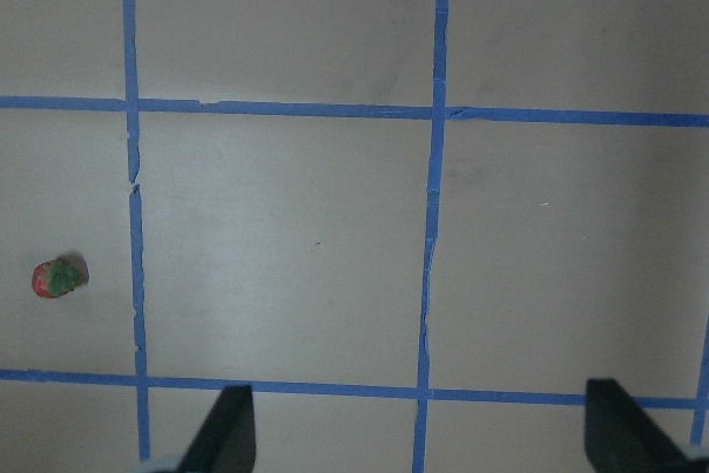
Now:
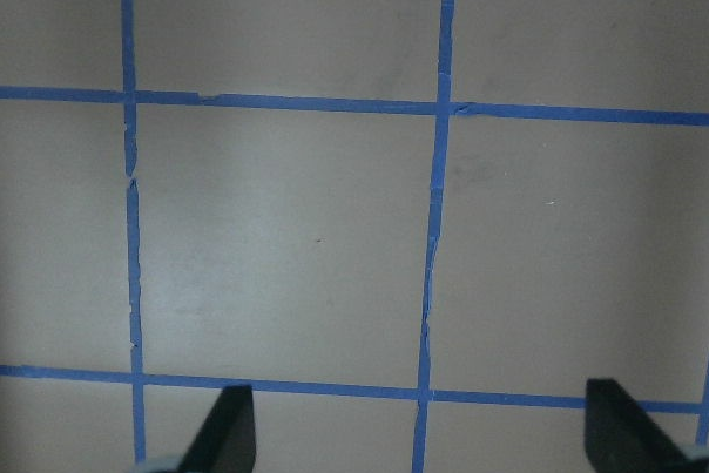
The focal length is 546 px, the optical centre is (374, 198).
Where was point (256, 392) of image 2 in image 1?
[257, 393]
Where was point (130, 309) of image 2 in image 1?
[134, 312]
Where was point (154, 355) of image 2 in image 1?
[157, 357]
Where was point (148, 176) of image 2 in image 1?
[151, 183]
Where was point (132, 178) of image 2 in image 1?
[134, 185]
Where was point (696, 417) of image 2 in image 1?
[691, 412]
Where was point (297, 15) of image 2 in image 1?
[295, 24]
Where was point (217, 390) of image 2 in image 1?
[218, 390]
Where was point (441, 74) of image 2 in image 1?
[437, 79]
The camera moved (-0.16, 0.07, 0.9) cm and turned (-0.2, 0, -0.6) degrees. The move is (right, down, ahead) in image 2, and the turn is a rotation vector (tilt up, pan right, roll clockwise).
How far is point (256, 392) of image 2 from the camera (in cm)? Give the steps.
Same point in image 1: (257, 393)
Lens distortion: small
With the camera's turn undone = (257, 393) rotated by (0.2, 0, 0.6) degrees = (255, 390)
Disparity in y = 390 - 392 = -2 px, too small to triangulate
Depth ≈ 46.4 cm
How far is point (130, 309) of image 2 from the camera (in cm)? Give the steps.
Same point in image 1: (134, 312)
Lens distortion: small
With the camera's turn undone = (134, 312) rotated by (0.2, 0, 0.6) degrees = (133, 307)
Disparity in x = 133 - 130 = 3 px, too small to triangulate
Depth ≈ 45.4 cm
